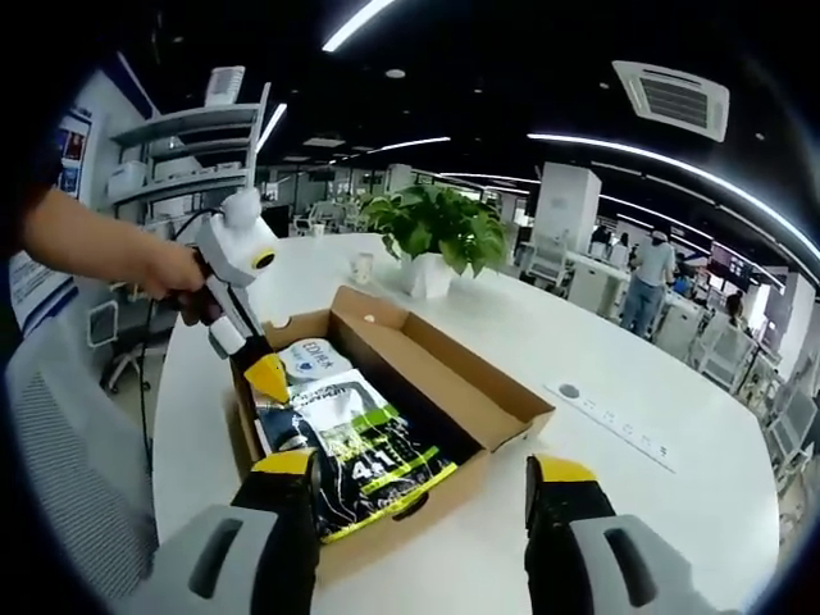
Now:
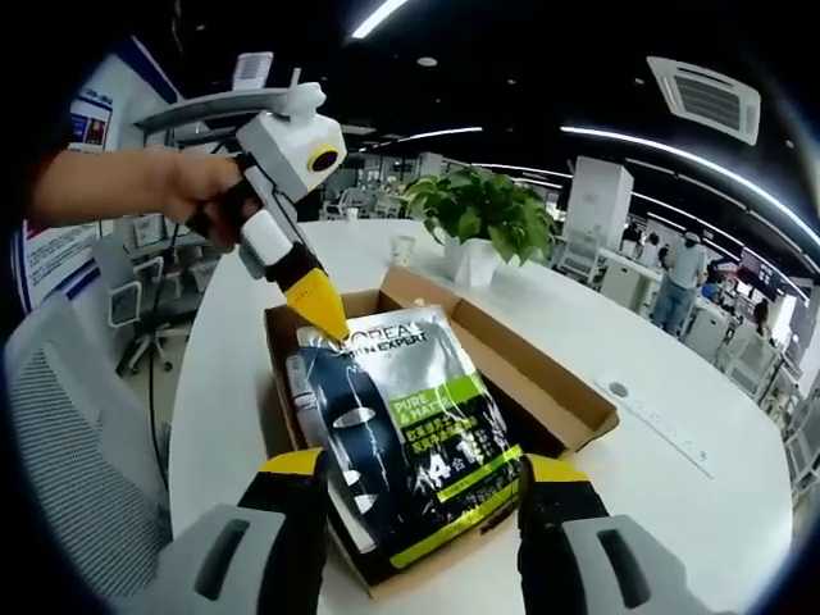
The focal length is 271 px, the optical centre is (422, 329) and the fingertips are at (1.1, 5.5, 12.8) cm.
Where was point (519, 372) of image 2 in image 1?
[461, 378]
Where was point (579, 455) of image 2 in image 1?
[500, 454]
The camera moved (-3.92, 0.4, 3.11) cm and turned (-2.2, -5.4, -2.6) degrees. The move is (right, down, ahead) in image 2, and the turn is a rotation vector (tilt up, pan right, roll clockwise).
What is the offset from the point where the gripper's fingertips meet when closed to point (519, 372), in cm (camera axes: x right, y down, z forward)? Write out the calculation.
Same point in image 1: (461, 378)
Lens distortion: too large to triangulate
Estimated depth: about 34.5 cm
Right of the camera: about 13.0 cm
Down from the camera: about 5.8 cm
Offset = (right, down, depth) - fingertips = (13.0, 5.8, 34.5) - (1.1, 5.5, 12.8) = (11.9, 0.3, 21.7) cm
Would closing now pinch that exact spot? no
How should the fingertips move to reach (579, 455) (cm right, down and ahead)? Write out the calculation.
Same point in image 1: (500, 454)
Lens distortion: too large to triangulate
Estimated depth: about 24.7 cm
Right of the camera: about 17.9 cm
Down from the camera: about 14.4 cm
Offset = (right, down, depth) - fingertips = (17.9, 14.4, 24.7) - (1.1, 5.5, 12.8) = (16.8, 8.9, 11.9) cm
Would closing now pinch that exact spot? no
